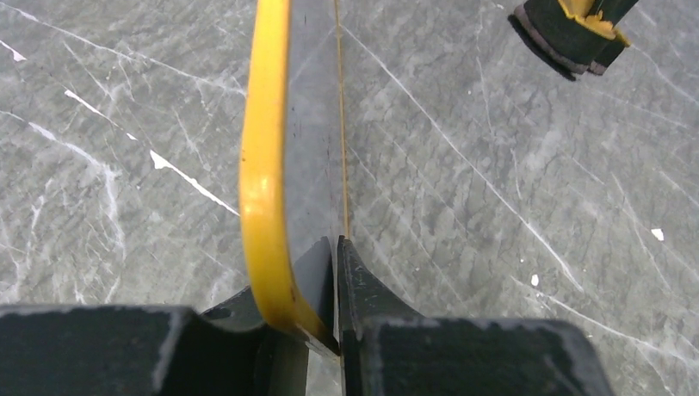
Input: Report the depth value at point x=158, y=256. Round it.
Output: Approximately 26 cm.
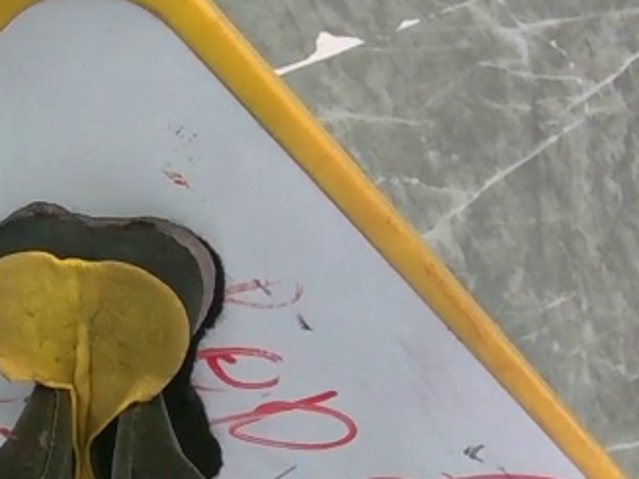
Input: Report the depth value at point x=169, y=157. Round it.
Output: Approximately 13 cm.
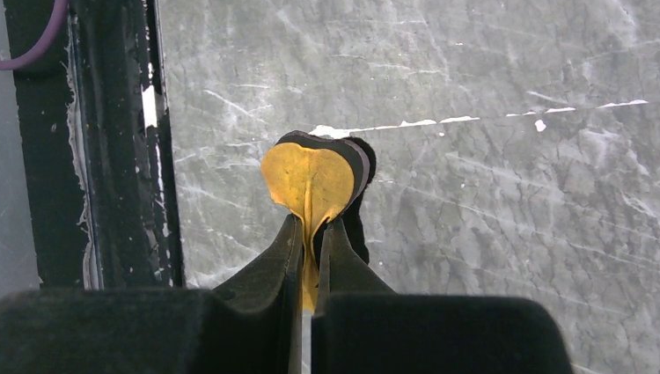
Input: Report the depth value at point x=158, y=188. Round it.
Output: Approximately 29 cm.
